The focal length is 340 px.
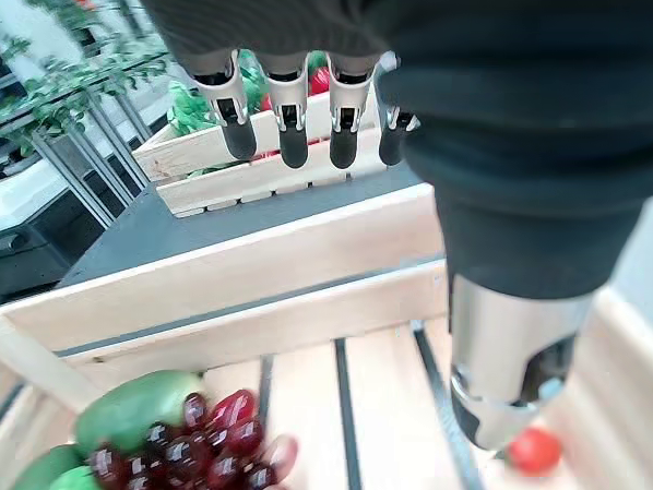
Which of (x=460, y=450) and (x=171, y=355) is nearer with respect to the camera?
(x=460, y=450)

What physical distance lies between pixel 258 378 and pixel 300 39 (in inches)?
10.27

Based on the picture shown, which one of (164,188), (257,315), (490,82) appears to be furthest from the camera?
(164,188)

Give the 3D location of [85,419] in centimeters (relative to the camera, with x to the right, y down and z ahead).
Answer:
(-17.9, 13.0, 25.3)

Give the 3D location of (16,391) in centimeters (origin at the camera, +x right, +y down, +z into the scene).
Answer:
(-24.2, 11.5, 26.8)

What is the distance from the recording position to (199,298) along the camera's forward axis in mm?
256

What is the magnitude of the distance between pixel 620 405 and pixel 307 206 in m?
0.452

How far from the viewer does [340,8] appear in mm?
60

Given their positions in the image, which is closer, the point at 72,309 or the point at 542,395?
the point at 542,395

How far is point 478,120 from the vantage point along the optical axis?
5.3cm

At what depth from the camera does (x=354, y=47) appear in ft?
0.262

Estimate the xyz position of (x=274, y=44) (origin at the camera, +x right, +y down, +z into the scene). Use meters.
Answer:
(-0.011, -0.044, 0.079)

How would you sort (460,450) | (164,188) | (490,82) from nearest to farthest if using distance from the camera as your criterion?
(490,82) < (460,450) < (164,188)

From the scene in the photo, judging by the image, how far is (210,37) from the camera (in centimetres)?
8.1

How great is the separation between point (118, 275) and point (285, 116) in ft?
0.557

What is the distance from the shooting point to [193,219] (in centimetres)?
63.0

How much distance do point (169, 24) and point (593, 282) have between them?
10.1cm

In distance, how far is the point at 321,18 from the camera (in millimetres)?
68

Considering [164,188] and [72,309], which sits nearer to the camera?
[72,309]

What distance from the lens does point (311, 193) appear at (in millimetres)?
579

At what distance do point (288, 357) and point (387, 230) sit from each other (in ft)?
0.459

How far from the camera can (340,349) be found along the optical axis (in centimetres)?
27.6

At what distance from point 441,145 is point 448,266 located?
27 mm
